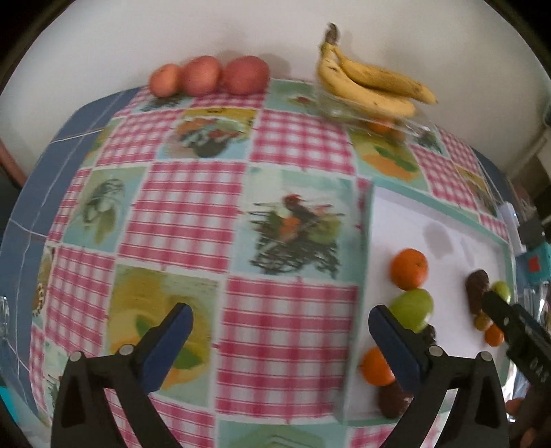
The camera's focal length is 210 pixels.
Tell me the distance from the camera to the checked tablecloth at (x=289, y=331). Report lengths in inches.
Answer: 6.5
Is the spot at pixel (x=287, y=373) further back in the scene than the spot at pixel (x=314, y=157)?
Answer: no
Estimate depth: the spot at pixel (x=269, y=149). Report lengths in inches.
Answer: 9.1
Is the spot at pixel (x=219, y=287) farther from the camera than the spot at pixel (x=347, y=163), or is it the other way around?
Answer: spot at pixel (x=347, y=163)
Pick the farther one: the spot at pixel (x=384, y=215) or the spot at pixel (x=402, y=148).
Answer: spot at pixel (x=402, y=148)
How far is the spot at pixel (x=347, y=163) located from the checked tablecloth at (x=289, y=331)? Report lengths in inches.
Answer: 7.7
